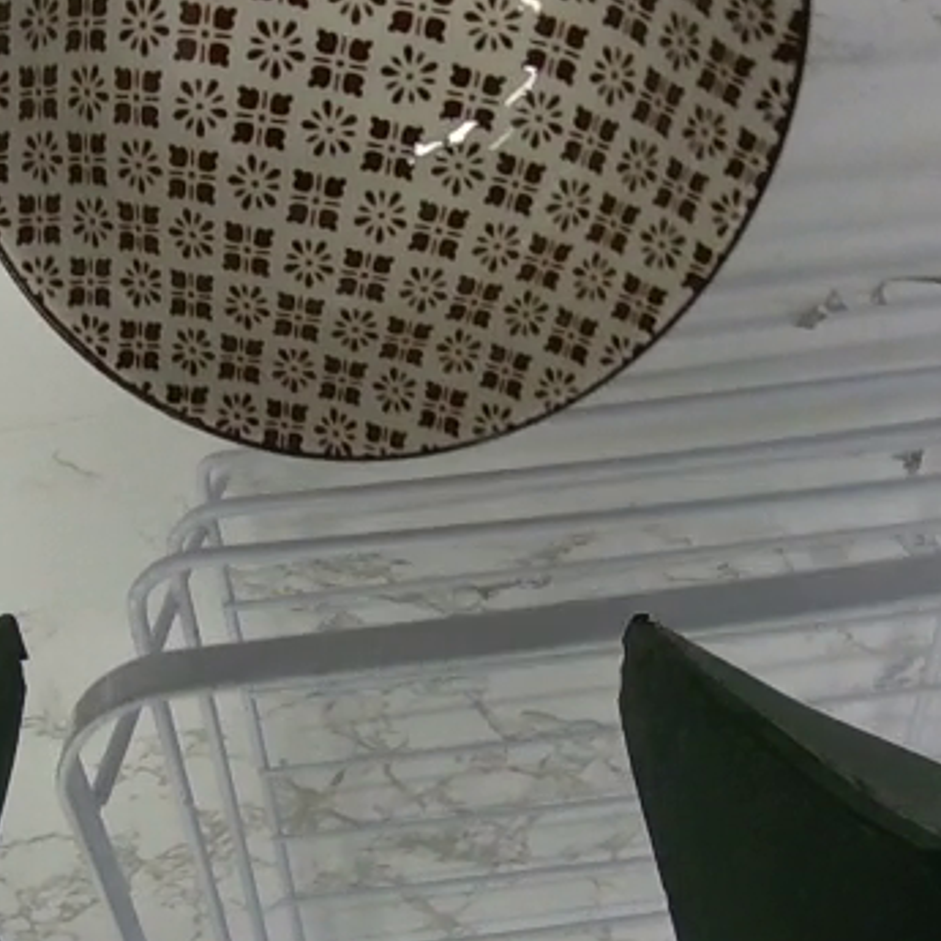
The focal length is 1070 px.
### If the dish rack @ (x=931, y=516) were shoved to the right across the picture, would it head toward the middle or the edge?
the edge

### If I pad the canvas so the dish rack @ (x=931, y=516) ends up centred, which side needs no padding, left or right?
left

